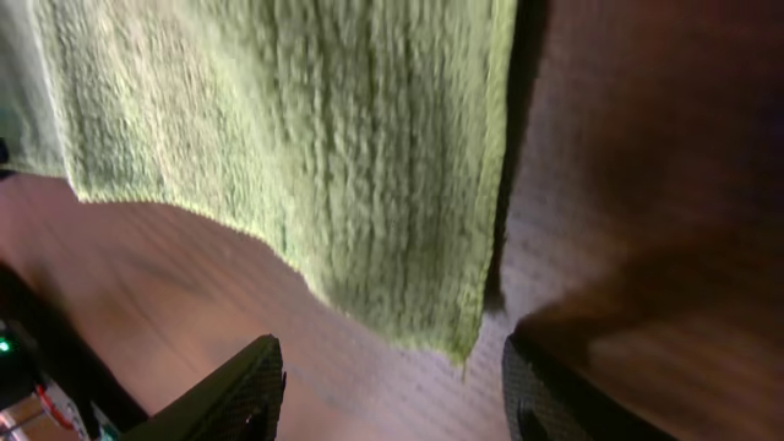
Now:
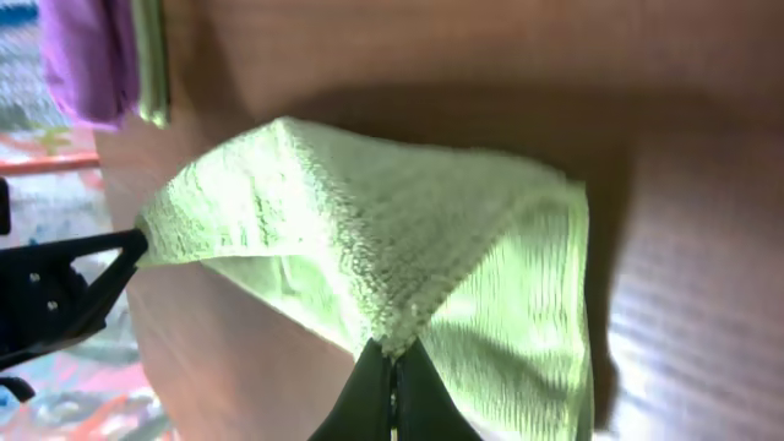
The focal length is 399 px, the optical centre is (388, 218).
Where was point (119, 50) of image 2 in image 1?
out of view
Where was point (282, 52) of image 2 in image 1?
out of view
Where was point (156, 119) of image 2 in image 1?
out of view
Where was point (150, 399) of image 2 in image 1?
out of view
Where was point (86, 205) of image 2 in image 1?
out of view
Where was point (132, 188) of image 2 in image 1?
out of view
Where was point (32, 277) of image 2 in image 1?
out of view
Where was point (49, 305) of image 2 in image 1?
out of view
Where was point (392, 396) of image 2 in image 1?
on the gripper
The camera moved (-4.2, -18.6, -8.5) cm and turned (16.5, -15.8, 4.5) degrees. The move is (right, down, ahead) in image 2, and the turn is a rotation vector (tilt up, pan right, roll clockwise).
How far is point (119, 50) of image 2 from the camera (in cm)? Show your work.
Same point in image 1: out of view, so can't triangulate
Depth by eye ≈ 33.6 cm
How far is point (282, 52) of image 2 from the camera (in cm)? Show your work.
Same point in image 1: out of view, so can't triangulate
Depth by eye ≈ 21.9 cm
